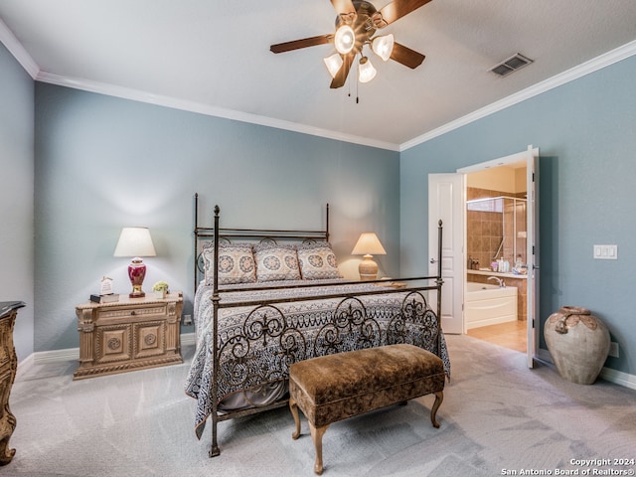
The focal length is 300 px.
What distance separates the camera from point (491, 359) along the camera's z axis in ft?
9.99

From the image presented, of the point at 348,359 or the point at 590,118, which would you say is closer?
the point at 348,359

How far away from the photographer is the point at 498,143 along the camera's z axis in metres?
3.54

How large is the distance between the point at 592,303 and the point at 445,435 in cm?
204

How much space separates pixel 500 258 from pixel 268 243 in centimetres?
466

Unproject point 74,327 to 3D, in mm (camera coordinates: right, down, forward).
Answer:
(-2467, 899, 3000)

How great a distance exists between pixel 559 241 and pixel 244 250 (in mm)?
3267

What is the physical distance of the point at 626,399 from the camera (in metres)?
2.26

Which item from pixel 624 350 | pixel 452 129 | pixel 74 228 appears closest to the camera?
pixel 624 350

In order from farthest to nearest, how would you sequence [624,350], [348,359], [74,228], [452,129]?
[452,129]
[74,228]
[624,350]
[348,359]

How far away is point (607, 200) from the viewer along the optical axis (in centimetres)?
264

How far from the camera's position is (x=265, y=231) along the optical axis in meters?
3.85

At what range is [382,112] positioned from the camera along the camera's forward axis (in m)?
3.72

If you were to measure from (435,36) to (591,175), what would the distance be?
1933 millimetres

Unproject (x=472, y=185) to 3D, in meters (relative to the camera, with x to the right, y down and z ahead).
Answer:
(2.90, -1.00, 5.56)

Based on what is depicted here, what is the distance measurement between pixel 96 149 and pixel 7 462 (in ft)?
8.81

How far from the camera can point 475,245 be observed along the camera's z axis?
5703 mm

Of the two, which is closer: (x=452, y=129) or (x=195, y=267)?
(x=195, y=267)

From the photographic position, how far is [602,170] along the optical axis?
8.77ft

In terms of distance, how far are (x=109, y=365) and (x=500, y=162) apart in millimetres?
4582

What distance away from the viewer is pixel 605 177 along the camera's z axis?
8.70 feet

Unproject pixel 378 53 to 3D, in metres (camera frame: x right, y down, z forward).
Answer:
(0.39, -1.21, 1.93)

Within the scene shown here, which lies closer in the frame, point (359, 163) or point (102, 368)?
point (102, 368)
